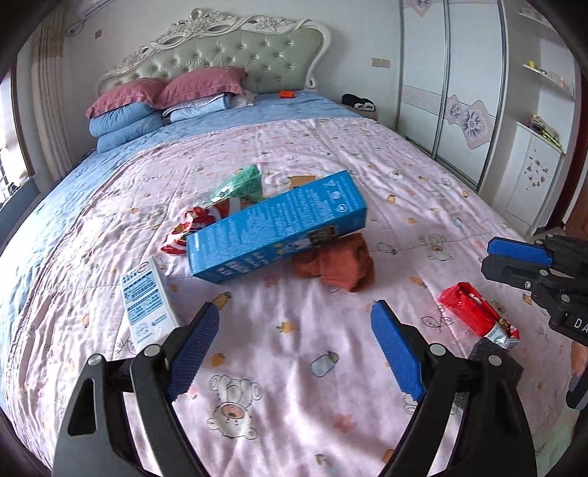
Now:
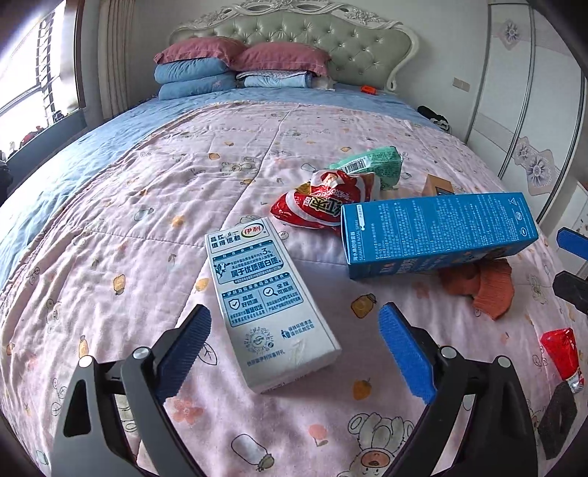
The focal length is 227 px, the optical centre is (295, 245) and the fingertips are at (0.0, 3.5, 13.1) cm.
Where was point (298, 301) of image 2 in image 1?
[160, 304]
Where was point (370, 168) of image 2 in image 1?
[233, 191]
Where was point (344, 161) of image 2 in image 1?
[218, 190]
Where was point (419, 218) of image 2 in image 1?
[232, 230]
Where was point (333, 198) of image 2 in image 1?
[192, 230]
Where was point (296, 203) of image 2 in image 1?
[173, 239]
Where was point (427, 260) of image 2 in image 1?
[247, 259]
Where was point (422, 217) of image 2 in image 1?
[234, 229]
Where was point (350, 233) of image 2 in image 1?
[191, 255]
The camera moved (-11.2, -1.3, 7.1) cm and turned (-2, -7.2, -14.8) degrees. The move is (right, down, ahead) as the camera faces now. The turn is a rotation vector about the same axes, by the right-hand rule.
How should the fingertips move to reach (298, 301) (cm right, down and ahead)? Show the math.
Same point in image 1: (160, 304)
Lens distortion: too large to triangulate
Depth ≈ 12.2 cm
Right of the camera = (x - centre x) * depth / focal length = (298 - 295) * 12.2 / 227 = 0.2 cm
Down from the camera = (y - centre y) * depth / focal length = (301 - 245) * 12.2 / 227 = 3.0 cm
Offset = (right, down, depth) - fingertips = (0.2, 3.0, 12.2) - (0.0, 3.5, 13.1) = (0.2, -0.5, -0.9) cm
Between the fingers? yes
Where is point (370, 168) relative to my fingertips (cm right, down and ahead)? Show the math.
Same point in image 1: (233, 191)
Lens distortion: too large to triangulate
Depth ≈ 24.1 cm
Right of the camera ≈ 8.7 cm
Down from the camera ≈ -8.9 cm
Offset = (right, down, depth) - fingertips = (8.7, -8.9, 24.1) - (0.0, 3.5, 13.1) = (8.7, -12.4, 11.0) cm
Between the fingers? no
